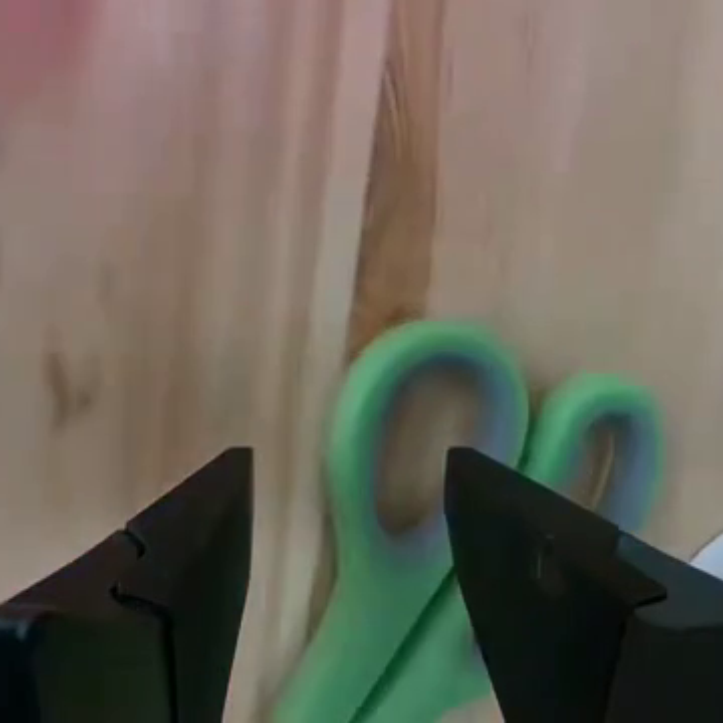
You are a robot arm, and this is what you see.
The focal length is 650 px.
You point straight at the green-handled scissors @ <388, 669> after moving 0.9 cm to the right and 5.6 cm down.
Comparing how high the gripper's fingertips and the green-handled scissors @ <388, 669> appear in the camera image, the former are higher.
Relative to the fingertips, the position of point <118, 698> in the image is lower.
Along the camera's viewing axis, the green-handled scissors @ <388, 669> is 14.3 cm out.
